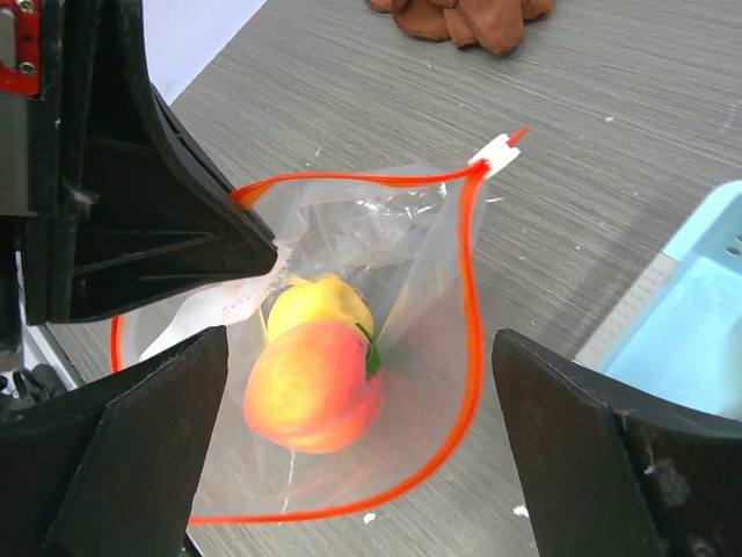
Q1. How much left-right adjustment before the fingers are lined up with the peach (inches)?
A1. Estimate: 0.9 inches to the left.

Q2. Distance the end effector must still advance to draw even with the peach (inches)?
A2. The peach: 0.9 inches.

